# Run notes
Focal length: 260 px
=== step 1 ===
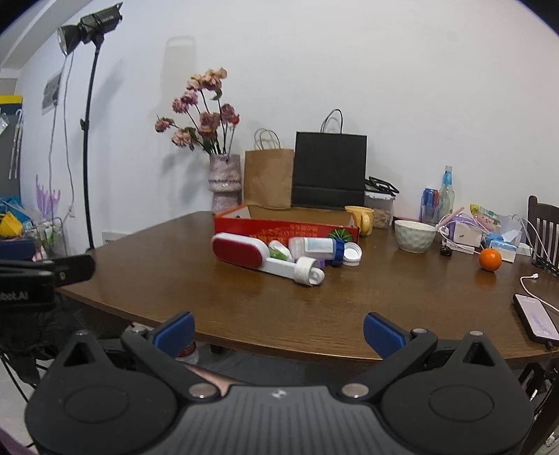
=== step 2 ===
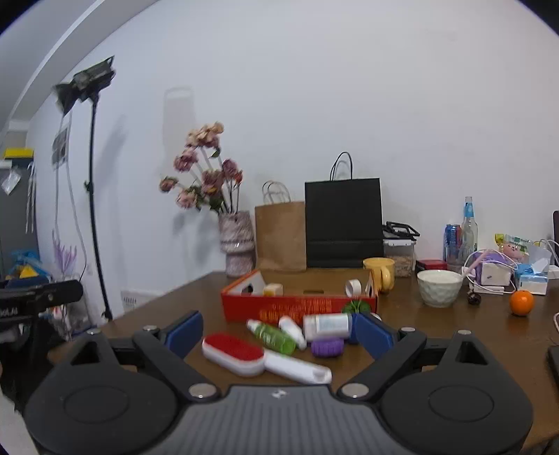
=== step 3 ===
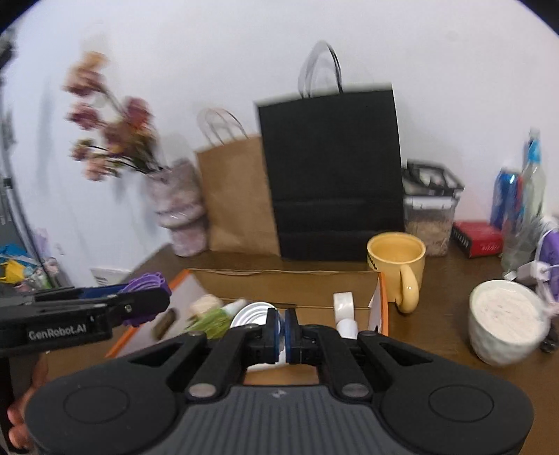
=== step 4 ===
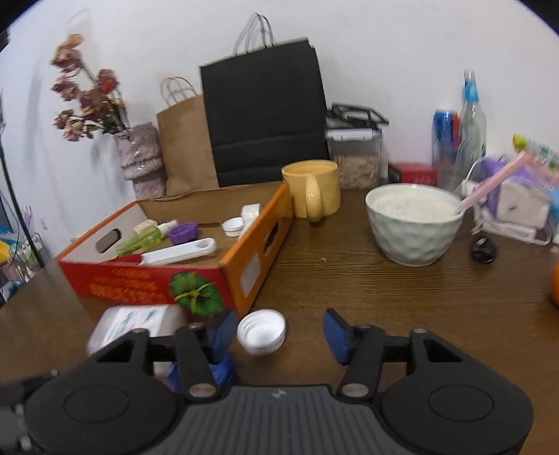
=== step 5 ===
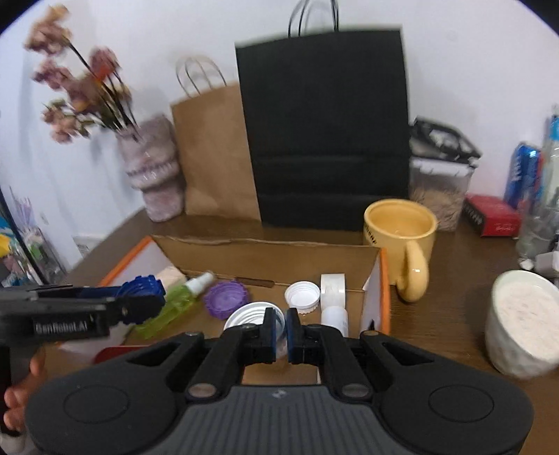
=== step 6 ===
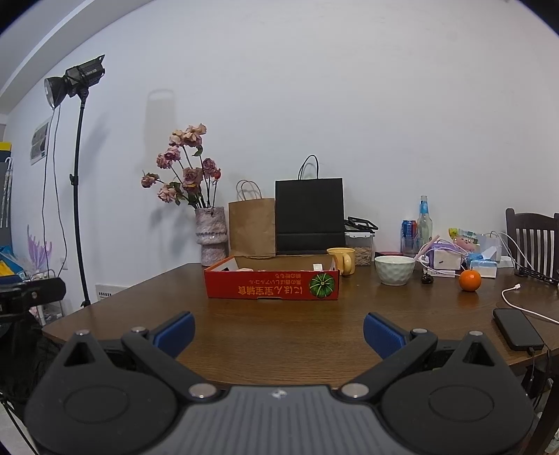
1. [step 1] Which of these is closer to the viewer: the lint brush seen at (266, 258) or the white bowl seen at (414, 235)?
the lint brush
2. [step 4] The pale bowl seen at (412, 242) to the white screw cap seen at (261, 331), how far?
0.173 m
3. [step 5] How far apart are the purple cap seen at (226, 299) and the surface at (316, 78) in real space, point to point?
0.323 m
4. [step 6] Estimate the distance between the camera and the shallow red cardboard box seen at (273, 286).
0.608 m
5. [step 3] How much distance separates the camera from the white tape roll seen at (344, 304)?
0.342 m
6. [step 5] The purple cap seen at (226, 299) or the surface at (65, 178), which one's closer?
the purple cap seen at (226, 299)
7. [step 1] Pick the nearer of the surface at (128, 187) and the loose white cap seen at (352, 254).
the loose white cap seen at (352, 254)
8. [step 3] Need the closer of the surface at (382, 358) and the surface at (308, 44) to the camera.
the surface at (382, 358)
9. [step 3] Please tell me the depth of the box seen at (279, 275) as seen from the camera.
0.399 m
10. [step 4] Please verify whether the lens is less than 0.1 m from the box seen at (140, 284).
no
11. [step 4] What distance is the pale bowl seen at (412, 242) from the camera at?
0.244 m
